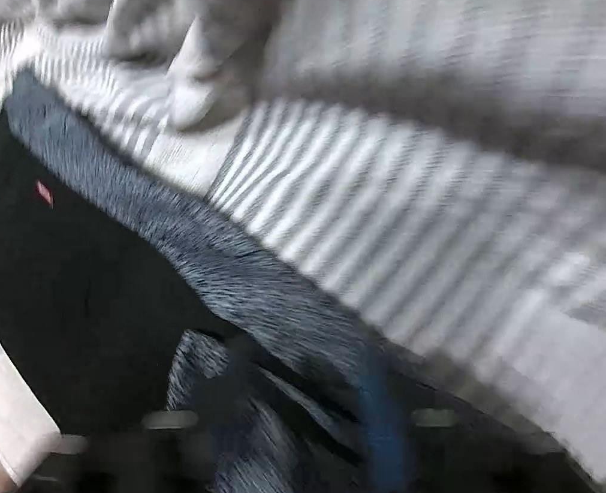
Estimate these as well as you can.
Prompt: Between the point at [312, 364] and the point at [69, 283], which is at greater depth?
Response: the point at [69, 283]

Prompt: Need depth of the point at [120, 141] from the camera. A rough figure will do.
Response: 25 cm

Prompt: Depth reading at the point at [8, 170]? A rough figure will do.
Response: 25 cm

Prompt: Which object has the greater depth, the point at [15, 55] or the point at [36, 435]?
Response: the point at [15, 55]

